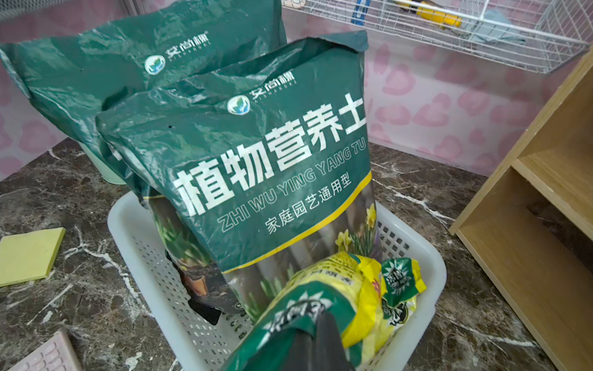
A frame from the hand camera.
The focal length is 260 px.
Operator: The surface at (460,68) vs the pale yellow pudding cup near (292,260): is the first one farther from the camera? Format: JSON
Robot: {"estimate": null}
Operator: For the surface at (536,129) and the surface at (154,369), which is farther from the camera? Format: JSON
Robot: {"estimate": "surface at (154,369)"}
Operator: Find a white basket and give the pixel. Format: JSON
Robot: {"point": [418, 335]}
